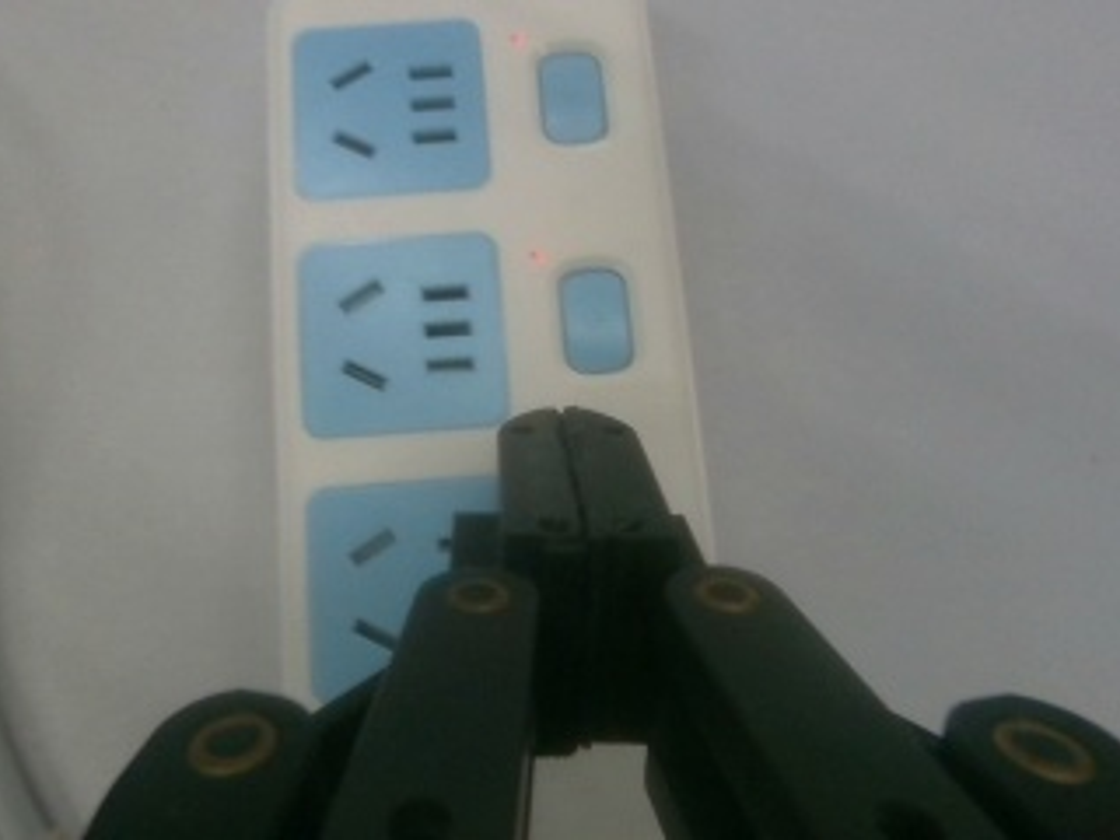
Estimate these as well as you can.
Input: Measure longest side of the blue switch located at (593, 320).
Output: 0.7 inches
Input: How much is the width of the blue switch located at (593, 320)?
Output: 0.4 inches
Input: The strip located at (470, 264) to the blue switch located at (593, 320), how far?
[1] 0.9 inches [2] 7.2 inches [3] 3.6 inches [4] 1.8 inches
Output: 1
Input: distance camera the strip located at (470, 264)
[1] 5.1 inches [2] 2.4 inches
Output: 1
